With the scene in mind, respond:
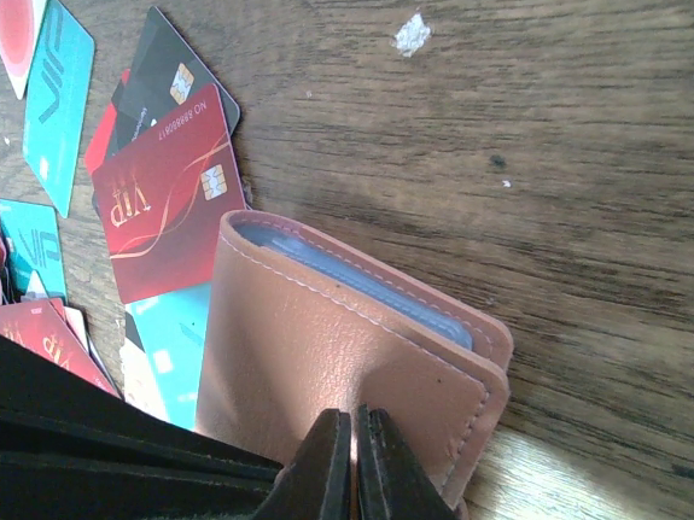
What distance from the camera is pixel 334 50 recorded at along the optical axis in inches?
4.23

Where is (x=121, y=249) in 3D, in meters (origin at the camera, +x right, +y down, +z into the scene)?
(-0.086, -0.004, 0.179)

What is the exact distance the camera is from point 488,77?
0.087 m

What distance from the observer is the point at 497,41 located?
8.5cm

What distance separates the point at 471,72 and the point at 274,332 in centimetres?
6.7

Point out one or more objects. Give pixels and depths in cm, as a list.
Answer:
- red VIP card (168, 200): 15.6 cm
- teal card (59, 86): 19.9 cm

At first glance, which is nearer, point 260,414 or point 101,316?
point 260,414

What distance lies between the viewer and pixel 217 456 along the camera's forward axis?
10.1 centimetres

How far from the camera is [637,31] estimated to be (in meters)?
0.071

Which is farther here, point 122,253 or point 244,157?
point 122,253

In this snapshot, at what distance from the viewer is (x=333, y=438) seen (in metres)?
0.079

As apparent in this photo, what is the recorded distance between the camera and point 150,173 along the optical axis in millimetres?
160

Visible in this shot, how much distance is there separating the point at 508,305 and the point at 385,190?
3.6 centimetres

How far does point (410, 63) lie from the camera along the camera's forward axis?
9.6cm

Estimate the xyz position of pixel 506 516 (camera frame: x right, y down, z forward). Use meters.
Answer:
(0.034, 0.055, 0.099)

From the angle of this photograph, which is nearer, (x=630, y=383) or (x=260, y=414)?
(x=630, y=383)
